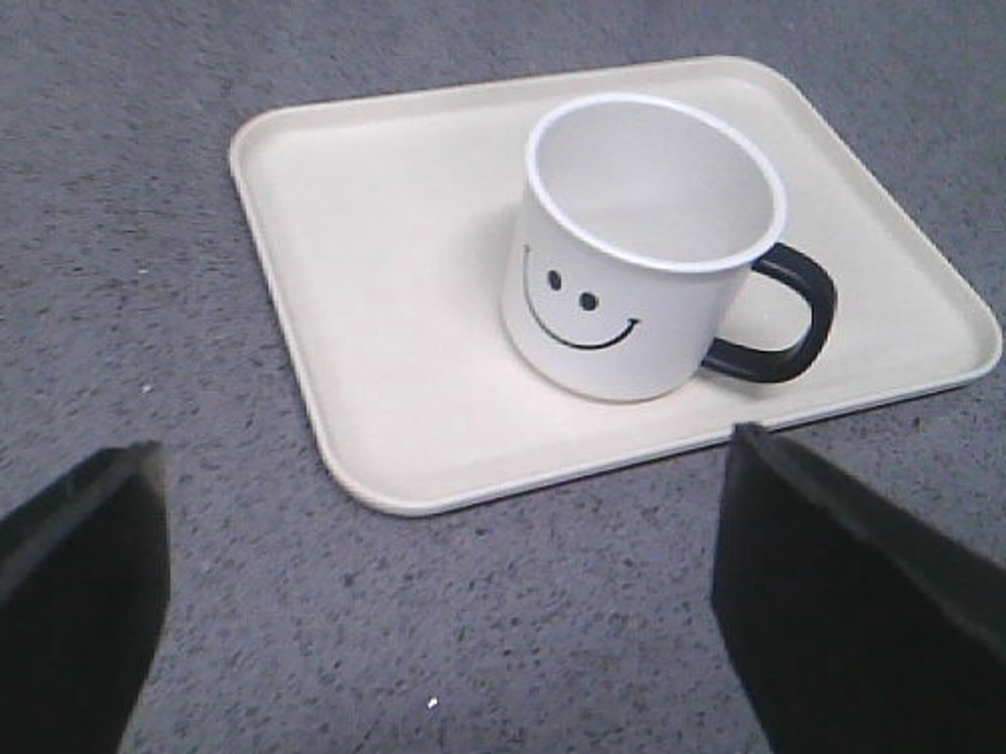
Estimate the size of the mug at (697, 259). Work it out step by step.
Actual size ≈ 11.1 cm
Edge pixels: (516, 229), (830, 281)
Size in pixels = sqrt((830 - 516)^2 + (281 - 229)^2) = 318 px
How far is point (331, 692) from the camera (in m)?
0.303
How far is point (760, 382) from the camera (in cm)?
38.0
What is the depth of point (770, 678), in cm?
9.9
